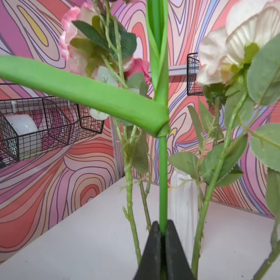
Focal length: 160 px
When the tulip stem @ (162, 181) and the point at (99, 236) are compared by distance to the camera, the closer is the tulip stem @ (162, 181).
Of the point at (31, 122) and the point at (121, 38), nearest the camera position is the point at (121, 38).
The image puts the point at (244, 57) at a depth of 12.9 cm.
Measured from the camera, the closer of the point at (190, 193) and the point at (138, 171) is the point at (138, 171).
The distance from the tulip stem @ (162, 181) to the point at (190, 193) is 27.3 cm.
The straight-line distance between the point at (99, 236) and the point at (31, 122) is 35.1 cm.
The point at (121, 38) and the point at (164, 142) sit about 15.2 cm from each other.
